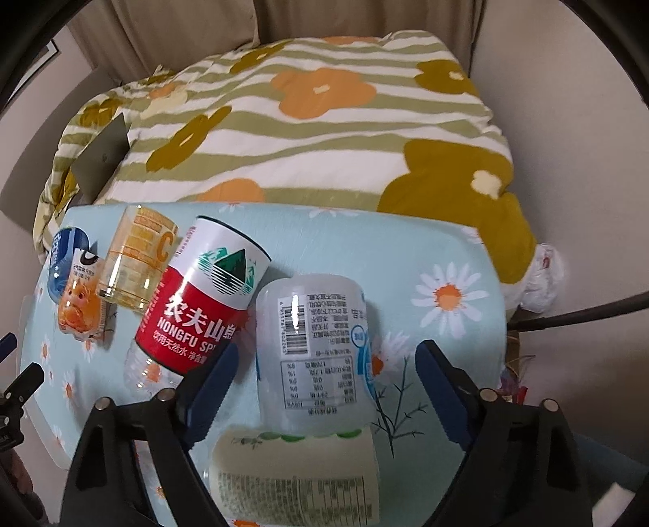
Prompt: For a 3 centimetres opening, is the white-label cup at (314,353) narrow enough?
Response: No

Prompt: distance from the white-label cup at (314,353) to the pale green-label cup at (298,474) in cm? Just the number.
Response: 5.9

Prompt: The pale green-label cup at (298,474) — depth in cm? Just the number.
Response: 8.5

